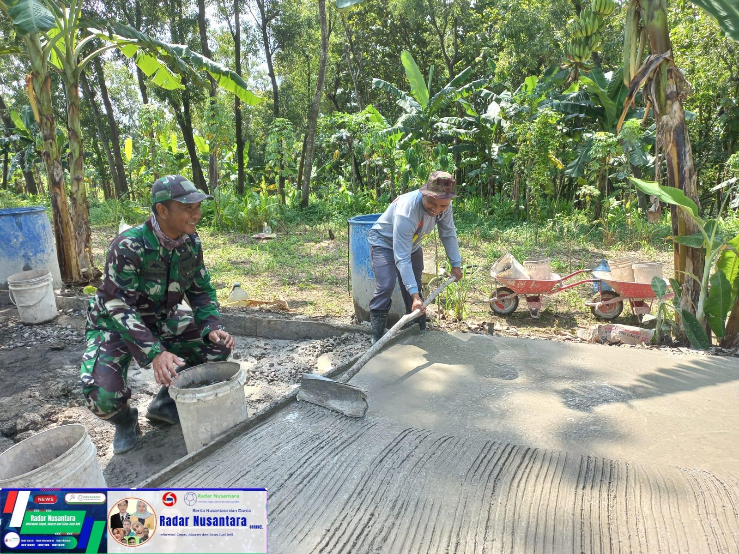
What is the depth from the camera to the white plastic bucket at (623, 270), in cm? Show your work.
Opposite edges: (608, 260), (634, 260)
Physical size across the line of sight: about 26.0 cm
Size in pixels = 634 - 608 = 26 px
Focal length: about 500 px
Depth = focal length * physical size / size in pixels = 500 * 26.0 / 26 = 500.0 cm
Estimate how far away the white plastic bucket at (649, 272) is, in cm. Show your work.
Opposite edges: (633, 272), (662, 272)
Physical size across the line of sight: about 27.9 cm
Size in pixels = 662 - 633 = 29 px
Depth = focal length * physical size / size in pixels = 500 * 27.9 / 29 = 481.0 cm
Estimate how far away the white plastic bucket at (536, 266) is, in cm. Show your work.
Opposite edges: (523, 264), (550, 264)
Physical size across the line of sight: about 29.1 cm
Size in pixels = 550 - 523 = 27 px
Depth = focal length * physical size / size in pixels = 500 * 29.1 / 27 = 538.9 cm
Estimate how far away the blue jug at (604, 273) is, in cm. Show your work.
Opposite edges: (602, 259), (604, 291)
Physical size across the line of sight: about 33.9 cm
Size in pixels = sqrt((604 - 602)^2 + (291 - 259)^2) = 32 px
Depth = focal length * physical size / size in pixels = 500 * 33.9 / 32 = 529.7 cm
